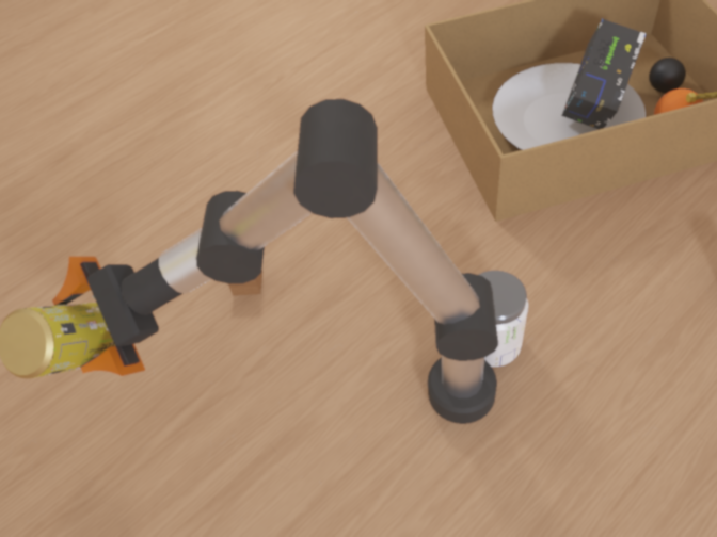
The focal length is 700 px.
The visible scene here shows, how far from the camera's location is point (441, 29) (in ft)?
3.44

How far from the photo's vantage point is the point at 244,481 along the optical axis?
2.532 feet

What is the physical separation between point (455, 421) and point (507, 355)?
9.7cm

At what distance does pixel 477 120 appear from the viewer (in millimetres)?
914

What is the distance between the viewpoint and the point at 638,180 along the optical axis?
3.185 feet

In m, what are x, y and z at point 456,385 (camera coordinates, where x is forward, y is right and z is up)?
(0.746, 0.104, -0.125)

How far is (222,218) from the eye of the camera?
621 millimetres

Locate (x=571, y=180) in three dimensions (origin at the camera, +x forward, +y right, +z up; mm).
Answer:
(931, 285, 118)

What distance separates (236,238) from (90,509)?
38.0 cm

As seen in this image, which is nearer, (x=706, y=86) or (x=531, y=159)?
(x=531, y=159)

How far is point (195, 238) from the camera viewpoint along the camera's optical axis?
2.110ft

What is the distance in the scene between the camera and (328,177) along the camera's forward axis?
48.1 centimetres

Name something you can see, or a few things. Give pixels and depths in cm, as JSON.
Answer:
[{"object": "box", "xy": [603, 75], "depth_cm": 96.9}, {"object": "can", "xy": [51, 339], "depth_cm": 65.1}, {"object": "ball", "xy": [667, 75], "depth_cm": 103.6}]

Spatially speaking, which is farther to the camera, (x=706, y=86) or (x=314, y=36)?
(x=314, y=36)

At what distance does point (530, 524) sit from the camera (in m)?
0.71

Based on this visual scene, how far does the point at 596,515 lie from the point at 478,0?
92.9cm

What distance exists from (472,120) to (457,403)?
38.9 centimetres

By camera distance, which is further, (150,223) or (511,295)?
(150,223)
